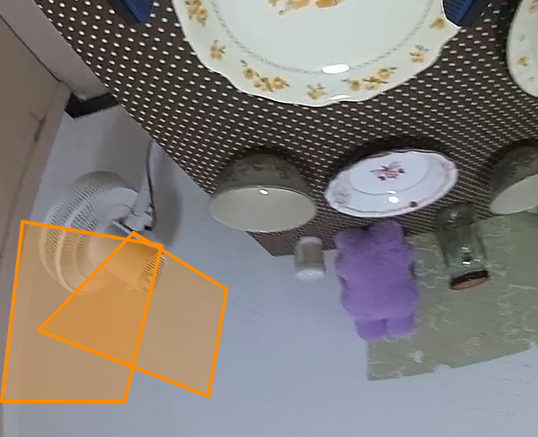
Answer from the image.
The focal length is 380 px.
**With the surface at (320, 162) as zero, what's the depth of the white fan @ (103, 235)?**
27.0 cm

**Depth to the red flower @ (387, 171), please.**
48.7 cm

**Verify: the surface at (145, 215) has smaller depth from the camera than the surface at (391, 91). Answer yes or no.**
No

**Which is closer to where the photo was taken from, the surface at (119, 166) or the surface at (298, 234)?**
The surface at (298, 234)

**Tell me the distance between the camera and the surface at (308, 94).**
31.7 cm

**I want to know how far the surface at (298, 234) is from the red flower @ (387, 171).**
25.4 cm

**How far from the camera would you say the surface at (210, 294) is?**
85.0 cm

